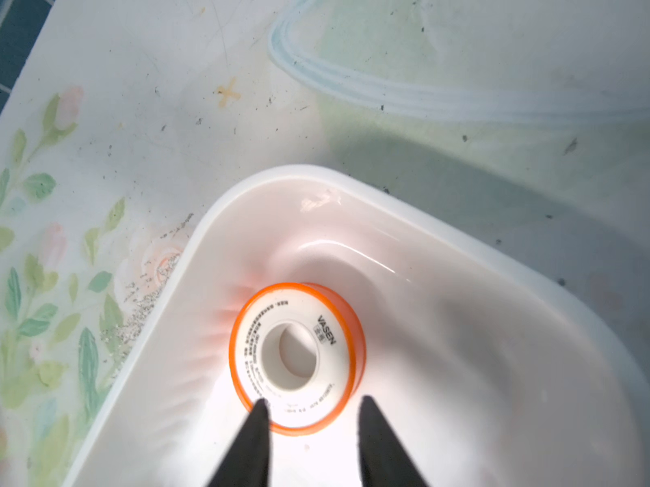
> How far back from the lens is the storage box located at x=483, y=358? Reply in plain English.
13.8 centimetres, roughly.
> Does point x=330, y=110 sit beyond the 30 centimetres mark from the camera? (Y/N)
N
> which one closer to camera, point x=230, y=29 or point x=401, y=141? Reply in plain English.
Pretty sure it's point x=401, y=141.
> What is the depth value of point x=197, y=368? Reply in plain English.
The depth is 16.1 centimetres.
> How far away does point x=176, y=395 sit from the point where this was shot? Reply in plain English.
Depth: 15.5 centimetres.
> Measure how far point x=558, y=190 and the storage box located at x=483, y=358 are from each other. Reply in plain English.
About 8.6 centimetres.
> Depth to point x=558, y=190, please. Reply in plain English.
Roughly 14.4 centimetres.
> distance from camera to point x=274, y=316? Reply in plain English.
Estimated at 13.5 centimetres.
